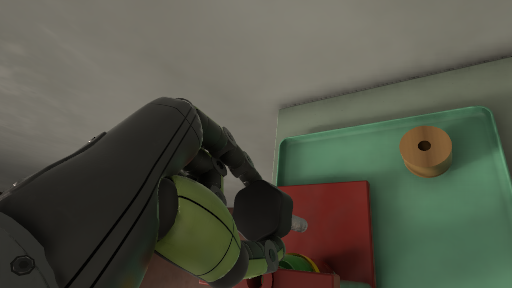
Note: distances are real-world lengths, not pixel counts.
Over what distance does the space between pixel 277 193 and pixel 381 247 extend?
0.757 feet

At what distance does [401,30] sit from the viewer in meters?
0.340

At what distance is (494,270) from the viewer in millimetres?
279

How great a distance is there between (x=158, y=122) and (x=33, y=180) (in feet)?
0.150

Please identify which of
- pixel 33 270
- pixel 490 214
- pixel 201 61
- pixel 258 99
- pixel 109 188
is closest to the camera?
pixel 33 270

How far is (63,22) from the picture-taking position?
0.391 m

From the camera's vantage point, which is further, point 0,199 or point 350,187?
point 350,187

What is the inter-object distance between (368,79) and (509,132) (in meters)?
0.182

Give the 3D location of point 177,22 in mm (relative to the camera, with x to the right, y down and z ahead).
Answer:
(-103, -160, 368)

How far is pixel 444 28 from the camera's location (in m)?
0.331

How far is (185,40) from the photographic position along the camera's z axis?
1.301 feet

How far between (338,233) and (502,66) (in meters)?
0.295

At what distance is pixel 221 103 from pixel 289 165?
0.612 ft

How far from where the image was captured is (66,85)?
544 mm

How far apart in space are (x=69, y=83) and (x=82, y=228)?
582 mm

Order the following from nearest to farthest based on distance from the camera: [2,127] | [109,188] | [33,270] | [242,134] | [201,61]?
1. [33,270]
2. [109,188]
3. [201,61]
4. [242,134]
5. [2,127]

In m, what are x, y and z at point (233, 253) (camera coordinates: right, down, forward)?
(-0.009, 0.045, 0.114)

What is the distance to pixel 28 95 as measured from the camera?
1.965 feet

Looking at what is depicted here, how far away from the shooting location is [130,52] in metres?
0.433

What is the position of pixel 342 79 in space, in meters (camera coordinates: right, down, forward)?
(0.135, -0.101, 0.437)

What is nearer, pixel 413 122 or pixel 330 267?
pixel 330 267

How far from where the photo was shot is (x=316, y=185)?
1.317ft
